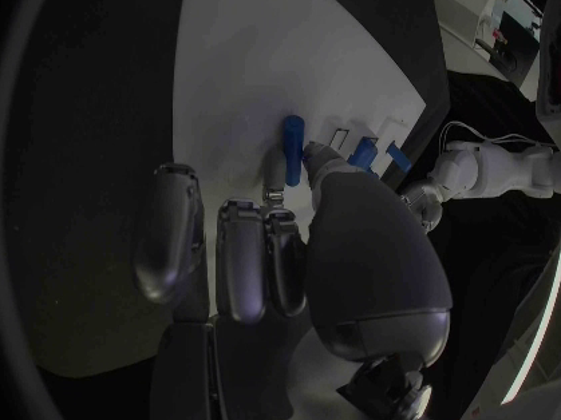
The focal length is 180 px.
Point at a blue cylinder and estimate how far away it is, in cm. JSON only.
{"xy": [295, 127], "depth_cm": 11.4}
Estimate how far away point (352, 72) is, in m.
0.127
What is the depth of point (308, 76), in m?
0.107
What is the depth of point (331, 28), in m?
0.093
